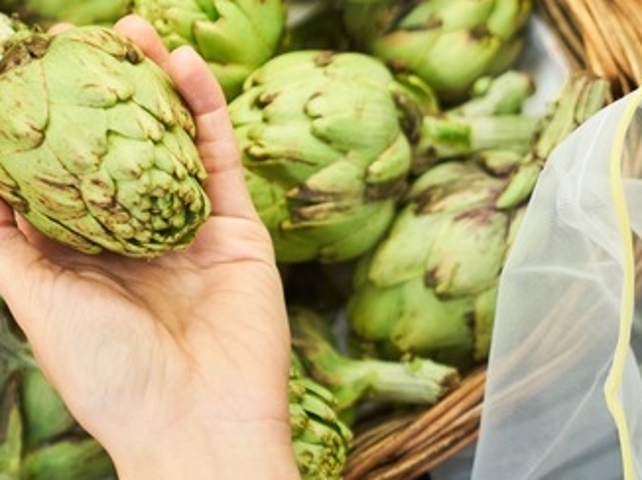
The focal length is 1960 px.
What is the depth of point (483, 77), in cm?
76.7
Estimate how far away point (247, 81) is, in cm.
71.1
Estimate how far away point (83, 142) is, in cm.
58.5
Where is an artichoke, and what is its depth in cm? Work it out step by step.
Pixel: (455, 246)
Opposite edges: (379, 351), (579, 75)
Apparent span = √((579 − 379)² + (351 − 75)²) = 341 px
Real span ≈ 12.6 cm
Depth = focal length × real span / apparent span = 1960 × 12.6 / 341 = 72.4 cm
